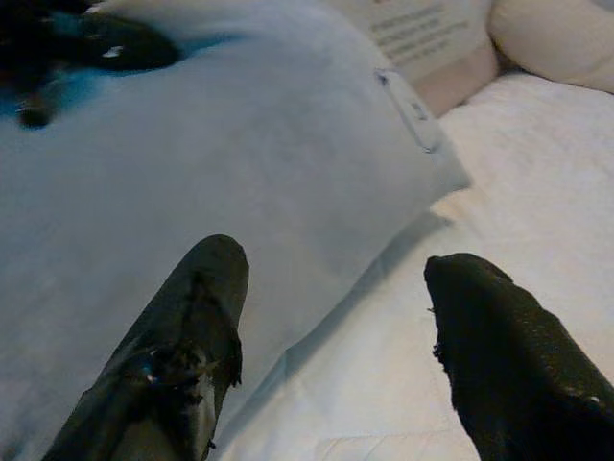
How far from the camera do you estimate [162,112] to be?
0.219m

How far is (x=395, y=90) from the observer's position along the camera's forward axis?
0.321 meters

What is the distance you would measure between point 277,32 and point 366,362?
0.242 meters

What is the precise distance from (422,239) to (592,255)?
164mm

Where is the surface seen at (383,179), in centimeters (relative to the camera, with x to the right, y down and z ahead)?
(5.7, -3.6, 29.5)

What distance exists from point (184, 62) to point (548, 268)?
35.6cm

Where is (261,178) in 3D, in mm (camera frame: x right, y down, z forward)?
(-28, -29, 234)

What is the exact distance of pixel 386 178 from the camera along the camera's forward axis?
0.296 m

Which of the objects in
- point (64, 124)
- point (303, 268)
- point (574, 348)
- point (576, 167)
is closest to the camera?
point (574, 348)

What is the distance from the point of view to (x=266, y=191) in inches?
9.23

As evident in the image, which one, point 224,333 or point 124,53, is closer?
point 224,333

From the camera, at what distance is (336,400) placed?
26.0cm

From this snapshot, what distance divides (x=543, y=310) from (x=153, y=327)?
0.068m

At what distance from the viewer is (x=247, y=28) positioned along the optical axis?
0.861 feet

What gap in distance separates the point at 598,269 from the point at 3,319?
0.451 meters

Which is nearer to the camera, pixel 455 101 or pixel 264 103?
pixel 264 103

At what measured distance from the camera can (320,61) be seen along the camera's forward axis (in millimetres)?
280

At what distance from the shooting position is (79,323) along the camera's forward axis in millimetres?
174

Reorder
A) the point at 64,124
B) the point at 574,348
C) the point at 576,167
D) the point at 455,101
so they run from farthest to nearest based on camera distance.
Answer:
the point at 455,101 > the point at 576,167 > the point at 64,124 > the point at 574,348

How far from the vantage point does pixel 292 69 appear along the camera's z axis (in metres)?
0.267

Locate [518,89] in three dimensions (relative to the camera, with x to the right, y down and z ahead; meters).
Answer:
(0.423, -0.275, 0.782)

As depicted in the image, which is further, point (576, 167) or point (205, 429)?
point (576, 167)

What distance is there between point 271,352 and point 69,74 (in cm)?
19.8
